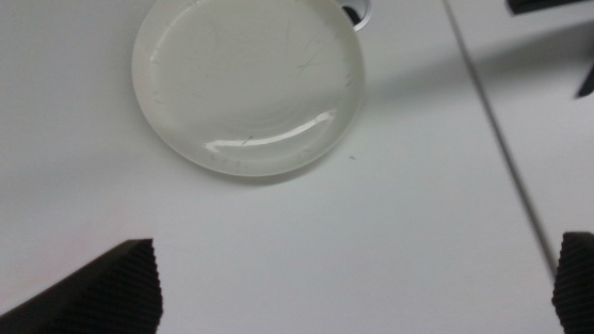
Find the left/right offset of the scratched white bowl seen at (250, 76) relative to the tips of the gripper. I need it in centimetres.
Left: 8.4 centimetres
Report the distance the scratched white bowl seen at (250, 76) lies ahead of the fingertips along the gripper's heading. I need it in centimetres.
30.2 centimetres
